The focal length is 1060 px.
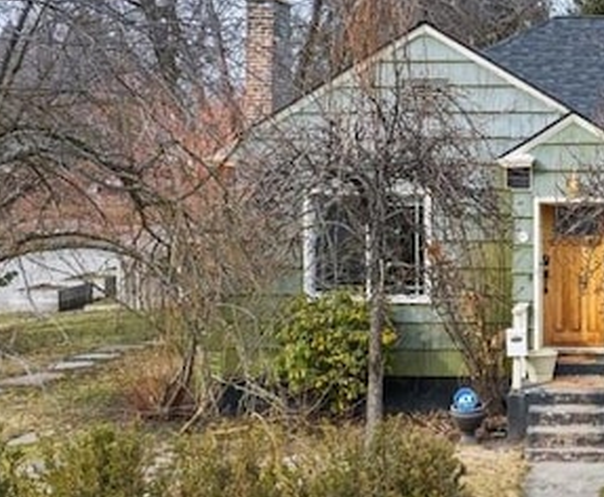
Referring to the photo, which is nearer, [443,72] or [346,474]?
[346,474]

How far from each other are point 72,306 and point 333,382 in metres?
13.8

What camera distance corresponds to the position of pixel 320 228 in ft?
37.0

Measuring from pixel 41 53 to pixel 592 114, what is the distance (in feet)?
30.8

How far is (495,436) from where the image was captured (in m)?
11.5

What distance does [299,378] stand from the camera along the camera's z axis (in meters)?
11.9

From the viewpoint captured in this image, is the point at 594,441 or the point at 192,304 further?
the point at 594,441

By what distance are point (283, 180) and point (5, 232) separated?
10.9 ft

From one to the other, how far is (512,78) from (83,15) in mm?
8320

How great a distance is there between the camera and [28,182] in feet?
20.8

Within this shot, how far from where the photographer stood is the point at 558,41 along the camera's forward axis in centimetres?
1642

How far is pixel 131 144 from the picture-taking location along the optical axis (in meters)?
6.03

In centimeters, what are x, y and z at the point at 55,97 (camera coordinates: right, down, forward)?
(-120, -74, 545)

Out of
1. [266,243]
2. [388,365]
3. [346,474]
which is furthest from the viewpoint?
[388,365]

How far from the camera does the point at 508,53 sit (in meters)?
16.3

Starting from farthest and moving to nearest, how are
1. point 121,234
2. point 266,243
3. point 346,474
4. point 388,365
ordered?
1. point 388,365
2. point 266,243
3. point 121,234
4. point 346,474

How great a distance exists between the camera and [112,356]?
59.0ft

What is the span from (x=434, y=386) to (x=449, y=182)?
313cm

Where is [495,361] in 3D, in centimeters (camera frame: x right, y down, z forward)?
(221, 129, 1199)

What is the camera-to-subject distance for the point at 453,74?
12.7m

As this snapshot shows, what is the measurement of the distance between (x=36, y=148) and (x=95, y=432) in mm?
1544

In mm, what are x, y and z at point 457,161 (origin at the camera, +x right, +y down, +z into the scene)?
(1609, -903, 10912)
